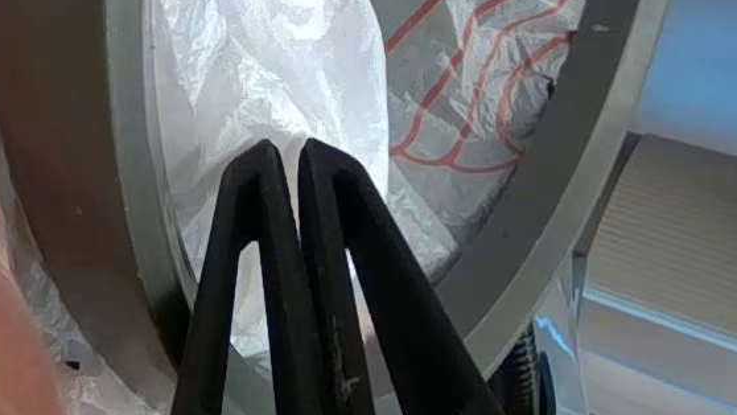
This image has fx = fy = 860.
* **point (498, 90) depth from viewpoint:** 25.6 centimeters
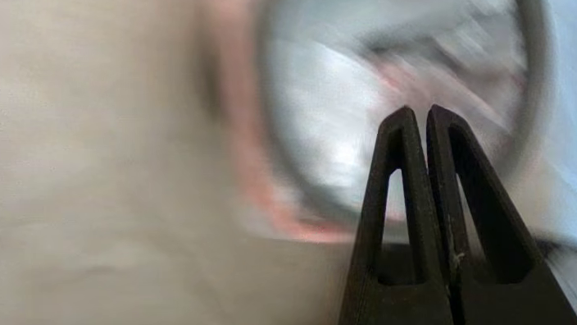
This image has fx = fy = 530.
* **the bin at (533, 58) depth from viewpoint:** 40.9 centimeters
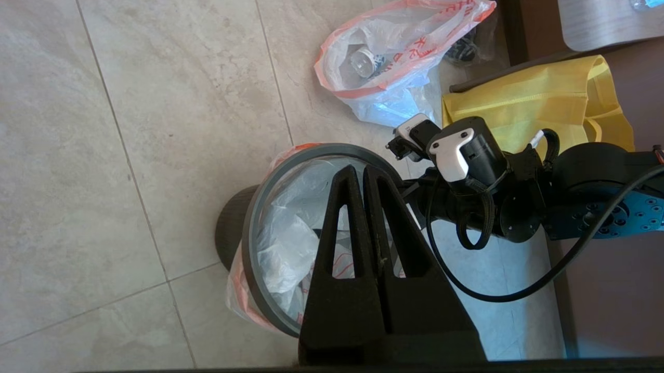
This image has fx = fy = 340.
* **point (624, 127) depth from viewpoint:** 71.9 centimeters
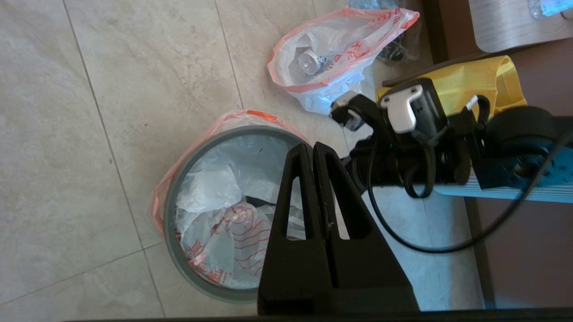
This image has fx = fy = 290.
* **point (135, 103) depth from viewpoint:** 62.0 centimeters
